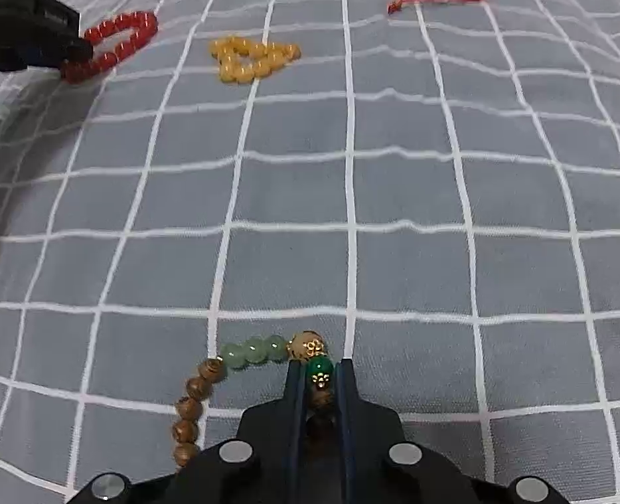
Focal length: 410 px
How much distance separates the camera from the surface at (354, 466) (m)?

0.07 m

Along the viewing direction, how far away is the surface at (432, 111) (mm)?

181 mm

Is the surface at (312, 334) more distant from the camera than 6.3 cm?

yes

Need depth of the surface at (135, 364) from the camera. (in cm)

14 cm

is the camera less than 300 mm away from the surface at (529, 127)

yes

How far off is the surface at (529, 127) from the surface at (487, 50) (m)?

0.06 m

